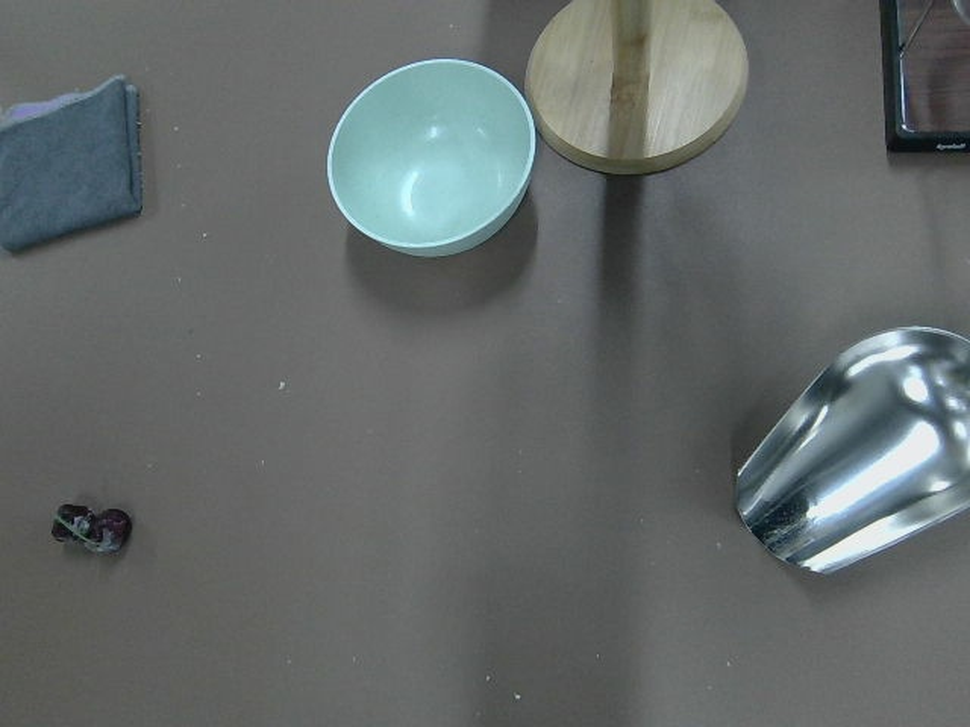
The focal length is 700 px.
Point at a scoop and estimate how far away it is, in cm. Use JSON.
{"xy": [873, 453], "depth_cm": 37.9}
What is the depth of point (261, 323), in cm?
49.5
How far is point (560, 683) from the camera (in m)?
0.398
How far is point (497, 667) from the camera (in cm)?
40.6
